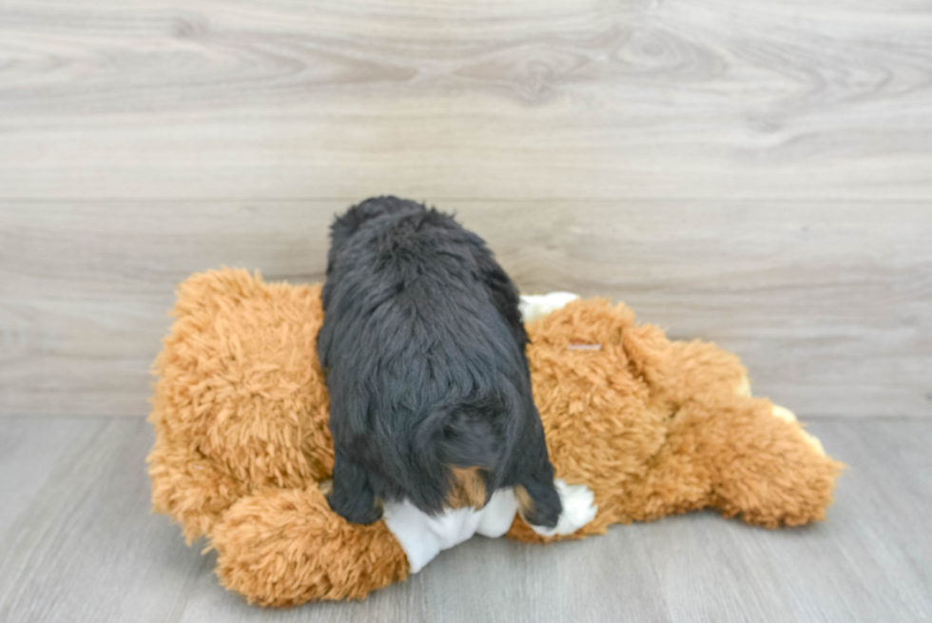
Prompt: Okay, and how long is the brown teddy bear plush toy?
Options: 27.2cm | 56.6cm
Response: 56.6cm

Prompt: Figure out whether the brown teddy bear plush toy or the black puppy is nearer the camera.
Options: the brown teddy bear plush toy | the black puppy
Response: the black puppy

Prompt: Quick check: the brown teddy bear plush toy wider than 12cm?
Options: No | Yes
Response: Yes

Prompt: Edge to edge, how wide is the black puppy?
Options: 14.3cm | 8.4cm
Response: 14.3cm

